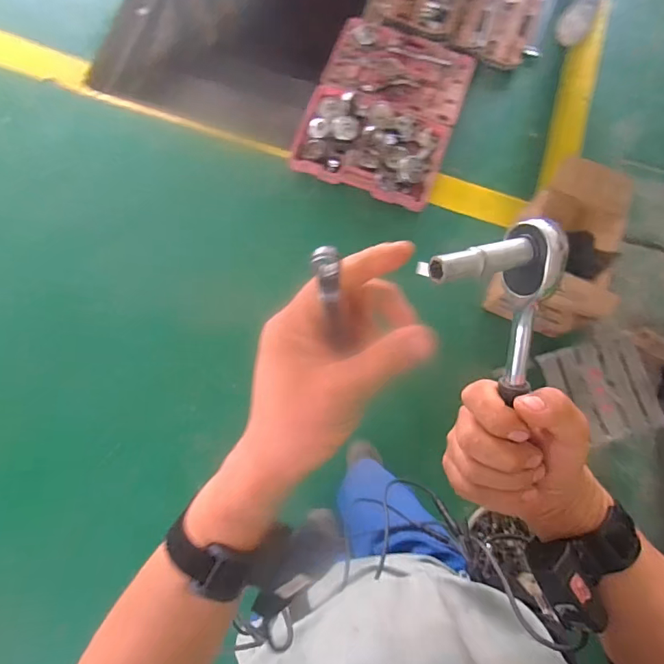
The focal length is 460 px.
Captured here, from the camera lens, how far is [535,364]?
1248mm

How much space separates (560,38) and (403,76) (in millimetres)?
642

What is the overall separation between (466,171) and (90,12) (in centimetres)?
146.3

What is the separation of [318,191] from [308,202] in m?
0.05

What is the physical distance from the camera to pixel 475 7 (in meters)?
1.74

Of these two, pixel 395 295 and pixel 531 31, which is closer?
pixel 395 295

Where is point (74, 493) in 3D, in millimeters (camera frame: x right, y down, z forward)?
(-887, 554, 1540)

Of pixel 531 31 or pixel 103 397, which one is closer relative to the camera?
pixel 103 397

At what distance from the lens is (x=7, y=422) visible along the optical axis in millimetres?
1459

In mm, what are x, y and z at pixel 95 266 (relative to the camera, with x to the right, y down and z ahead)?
(-771, -214, 1483)

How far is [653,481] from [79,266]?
6.442 ft

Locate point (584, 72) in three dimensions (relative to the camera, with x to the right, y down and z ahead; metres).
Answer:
(0.897, -0.922, 1.681)

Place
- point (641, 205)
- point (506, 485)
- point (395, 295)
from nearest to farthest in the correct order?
point (395, 295) < point (506, 485) < point (641, 205)

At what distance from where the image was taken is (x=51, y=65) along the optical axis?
1612mm

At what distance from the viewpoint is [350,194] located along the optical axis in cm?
156.6

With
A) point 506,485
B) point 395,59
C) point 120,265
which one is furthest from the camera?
point 395,59

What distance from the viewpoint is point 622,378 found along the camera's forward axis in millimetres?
1227

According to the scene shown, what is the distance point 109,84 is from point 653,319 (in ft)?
7.00

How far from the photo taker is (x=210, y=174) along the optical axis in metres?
1.49

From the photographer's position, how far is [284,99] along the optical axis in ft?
6.98

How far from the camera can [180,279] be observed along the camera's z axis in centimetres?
149.1

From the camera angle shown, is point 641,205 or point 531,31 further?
point 641,205

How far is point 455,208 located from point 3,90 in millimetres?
1618
